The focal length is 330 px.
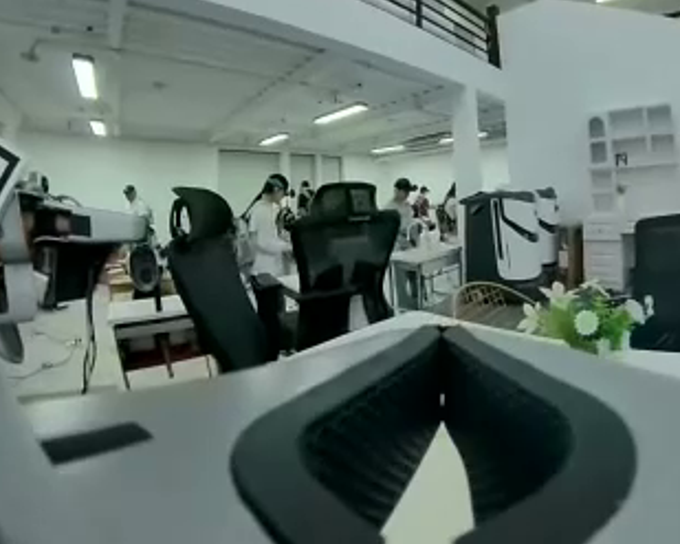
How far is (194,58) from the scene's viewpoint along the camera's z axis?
9.998 feet

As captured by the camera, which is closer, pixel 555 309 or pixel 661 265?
pixel 555 309

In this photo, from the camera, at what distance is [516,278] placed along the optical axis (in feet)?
9.202

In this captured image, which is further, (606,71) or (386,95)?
(386,95)

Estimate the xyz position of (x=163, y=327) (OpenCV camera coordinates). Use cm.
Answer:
(-101.7, 35.1, 199.4)

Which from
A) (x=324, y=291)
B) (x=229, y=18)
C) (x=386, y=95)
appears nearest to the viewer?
(x=324, y=291)

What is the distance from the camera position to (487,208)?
2.826 metres

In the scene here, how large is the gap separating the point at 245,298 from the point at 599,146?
3582 mm

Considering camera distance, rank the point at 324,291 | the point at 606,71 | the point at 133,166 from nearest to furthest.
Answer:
the point at 324,291
the point at 606,71
the point at 133,166

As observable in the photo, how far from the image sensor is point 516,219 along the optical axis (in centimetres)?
272.1

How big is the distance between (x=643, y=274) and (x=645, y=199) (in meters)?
2.669

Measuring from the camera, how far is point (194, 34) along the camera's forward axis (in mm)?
2531

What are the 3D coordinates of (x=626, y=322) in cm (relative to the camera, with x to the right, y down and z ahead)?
(43.2, 11.4, 41.1)

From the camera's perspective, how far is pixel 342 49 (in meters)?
2.399

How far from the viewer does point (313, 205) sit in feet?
4.637

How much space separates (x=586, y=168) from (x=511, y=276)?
5.133ft

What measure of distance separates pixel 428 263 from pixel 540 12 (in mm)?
3520

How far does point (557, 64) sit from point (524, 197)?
1891 millimetres

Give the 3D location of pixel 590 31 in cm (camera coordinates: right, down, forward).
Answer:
(273.7, -257.7, 228.0)

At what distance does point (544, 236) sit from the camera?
2982mm

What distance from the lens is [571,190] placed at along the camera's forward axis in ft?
9.870

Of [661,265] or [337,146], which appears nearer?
[661,265]

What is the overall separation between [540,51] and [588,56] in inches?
26.69
